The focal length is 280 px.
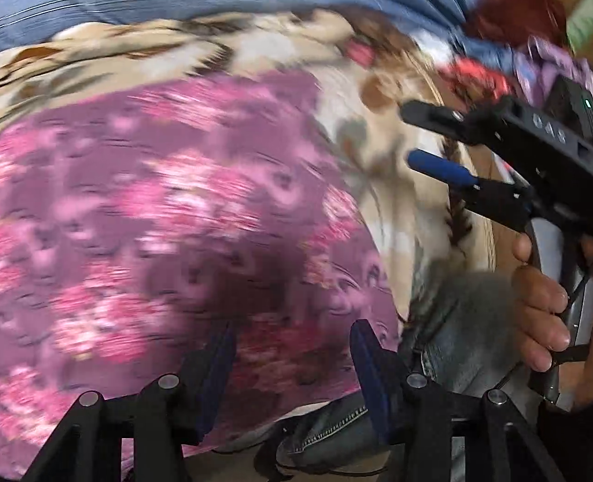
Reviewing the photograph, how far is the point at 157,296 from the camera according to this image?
0.139m

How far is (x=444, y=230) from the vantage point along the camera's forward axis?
302mm

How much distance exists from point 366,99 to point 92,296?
36.8cm

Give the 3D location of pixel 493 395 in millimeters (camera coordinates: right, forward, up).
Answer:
(61, 62, -46)

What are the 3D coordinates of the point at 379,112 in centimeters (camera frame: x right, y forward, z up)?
(10.6, 33.0, 16.6)

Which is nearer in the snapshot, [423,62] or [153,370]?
[153,370]

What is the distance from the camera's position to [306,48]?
1.253 feet

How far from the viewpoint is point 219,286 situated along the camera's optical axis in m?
0.156

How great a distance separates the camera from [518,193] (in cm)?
15.1

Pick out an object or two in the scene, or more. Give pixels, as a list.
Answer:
- purple garment [145, 236]

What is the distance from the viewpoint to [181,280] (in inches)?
5.78

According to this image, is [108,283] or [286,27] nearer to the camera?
[108,283]

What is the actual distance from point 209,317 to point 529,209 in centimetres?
21.6

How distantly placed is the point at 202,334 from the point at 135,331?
3.8cm

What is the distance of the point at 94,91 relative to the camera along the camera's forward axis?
0.230 meters

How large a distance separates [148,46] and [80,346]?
383mm

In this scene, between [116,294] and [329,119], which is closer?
[116,294]

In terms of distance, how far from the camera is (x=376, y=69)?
15.56 inches
